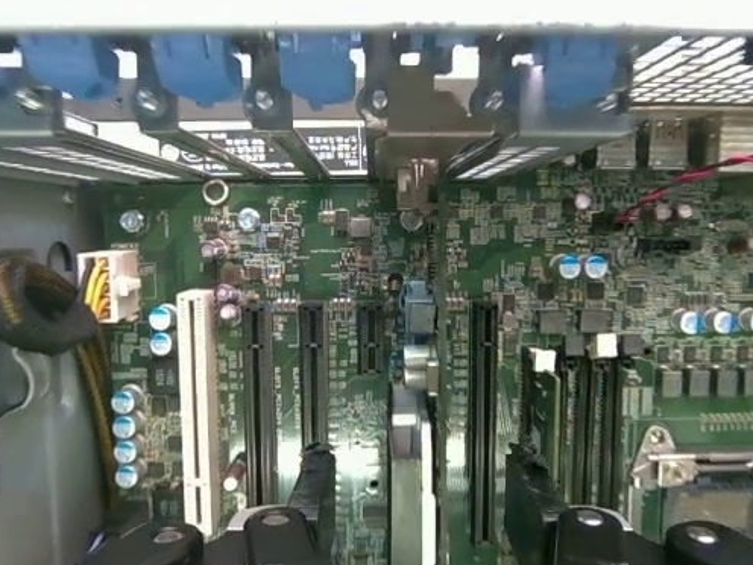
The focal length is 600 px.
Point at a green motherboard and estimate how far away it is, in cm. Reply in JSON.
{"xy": [345, 287], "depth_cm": 21.7}
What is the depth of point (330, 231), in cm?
21.5
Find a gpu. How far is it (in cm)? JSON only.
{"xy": [410, 500], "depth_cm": 15.7}
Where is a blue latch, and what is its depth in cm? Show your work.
Location: (315, 67)
Edges: (280, 70), (356, 70)
Apparent size = 356 - 280 = 76 px
Physical size: about 1.2 cm
Depth = focal length * physical size / apparent size = 600 * 1.2 / 76 = 9.5 cm
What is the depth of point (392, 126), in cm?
10.8
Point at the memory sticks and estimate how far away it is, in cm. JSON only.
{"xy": [547, 416], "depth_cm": 19.7}
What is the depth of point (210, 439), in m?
0.21
